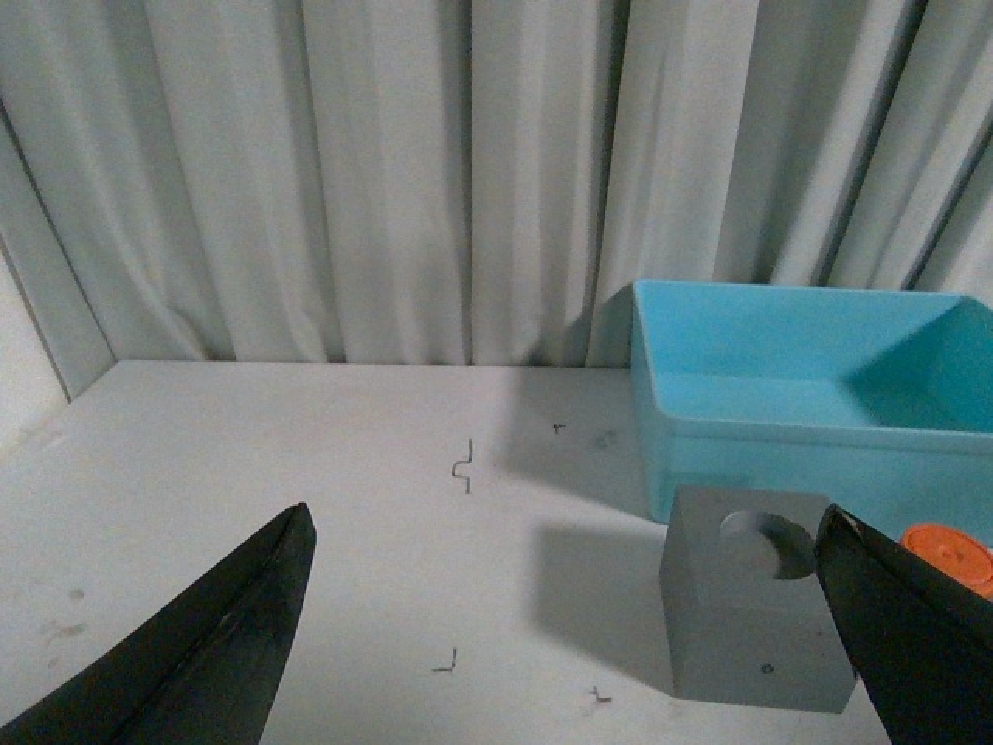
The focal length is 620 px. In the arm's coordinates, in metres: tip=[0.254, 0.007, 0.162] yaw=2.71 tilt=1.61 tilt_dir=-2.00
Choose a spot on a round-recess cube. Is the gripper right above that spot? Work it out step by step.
Round-recess cube: at (745, 613)
Spot straight below the gripper: below the image
Offset right in the image ~ 0.118 m
Offset up in the image ~ 0.135 m
Image right, in the arm's axes = (cos(yaw), sin(yaw)) = (cos(2.71), sin(2.71)) = (-0.908, 0.418)
Image up, in the arm's axes = (-sin(yaw), cos(yaw)) = (-0.418, -0.908)
Move = offset right * image right + offset up * image up = 0.118 * (-0.908, 0.418) + 0.135 * (-0.418, -0.908) = (-0.164, -0.073) m
New position = tip + move = (0.254, 0.007) + (-0.164, -0.073) = (0.090, -0.066) m
Length of the move = sqrt((-0.164)**2 + (-0.073)**2) = 0.180 m
Lined up (within 0.02 m)? 0.180 >= 0.02, so no
